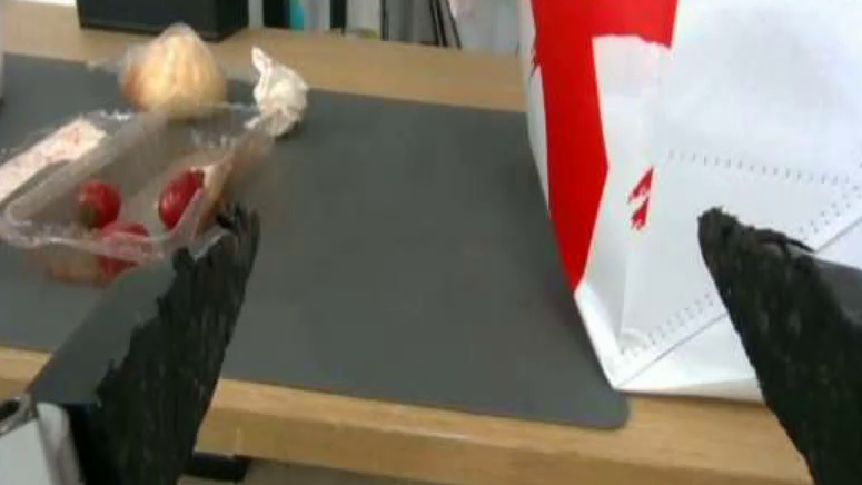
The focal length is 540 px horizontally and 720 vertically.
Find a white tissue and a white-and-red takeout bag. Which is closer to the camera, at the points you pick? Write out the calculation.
White tissue: at (279, 92), depth ≈ 51.6 cm
White-and-red takeout bag: at (746, 3), depth ≈ 23.2 cm
Comparison: 23.2 < 51.6
Closer to the camera: white-and-red takeout bag
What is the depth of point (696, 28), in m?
0.237
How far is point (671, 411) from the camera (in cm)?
27.4
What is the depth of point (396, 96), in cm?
64.5
